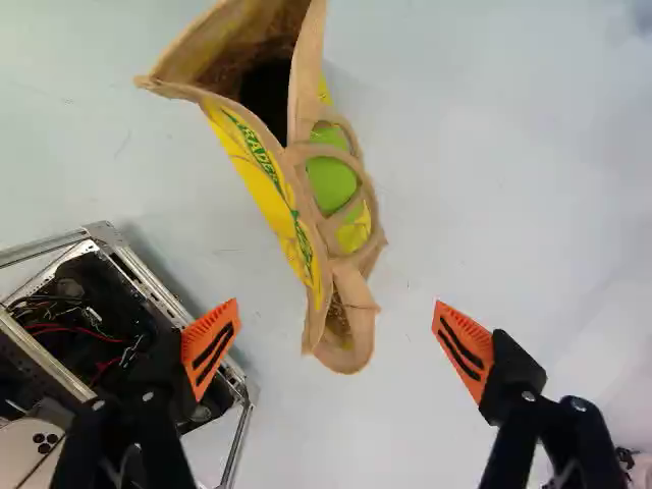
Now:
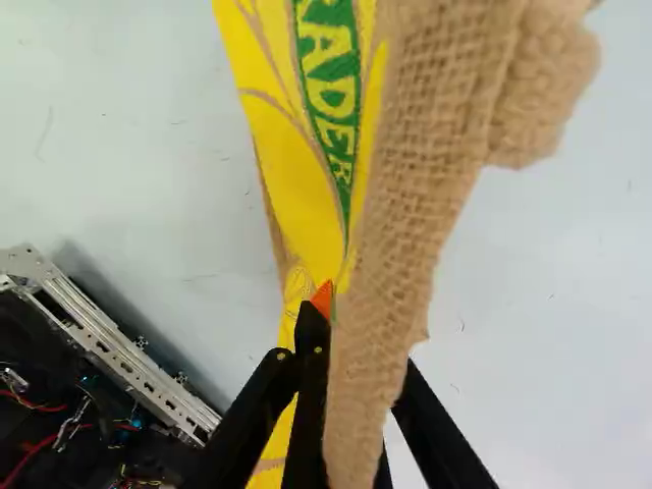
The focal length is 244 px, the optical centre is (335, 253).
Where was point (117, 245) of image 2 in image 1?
[166, 226]
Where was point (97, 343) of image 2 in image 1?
[151, 294]
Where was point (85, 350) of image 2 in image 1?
[143, 298]
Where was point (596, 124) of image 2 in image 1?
[475, 153]
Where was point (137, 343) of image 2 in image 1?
[176, 299]
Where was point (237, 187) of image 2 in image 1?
hidden
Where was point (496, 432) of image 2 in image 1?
[439, 372]
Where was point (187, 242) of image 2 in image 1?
[218, 225]
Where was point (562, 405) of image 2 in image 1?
hidden
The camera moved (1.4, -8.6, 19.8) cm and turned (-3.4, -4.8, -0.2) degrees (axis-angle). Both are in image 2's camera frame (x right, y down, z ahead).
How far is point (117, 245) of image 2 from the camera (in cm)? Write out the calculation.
Match in image 1: (166, 226)
Lens distortion: small
With the camera's turn undone = (166, 226) rotated by (3.4, 4.8, 0.2) degrees = (194, 212)
Parallax in x = 194 − 117 = 77 px
Pixels from centre = 194 − 335 = -141 px
Depth = (focal length × move right − pixels from centre × move ahead) / parallax = (244 × 1.4 − (-141) × 19.8) / 77 = (341.6 − (-2791.8)) / 77 = 3133.4 / 77 = 40.7 cm
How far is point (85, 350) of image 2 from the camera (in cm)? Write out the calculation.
Match in image 1: (143, 298)
Lens distortion: too large to triangulate
Depth by eye ≈ 36.5 cm
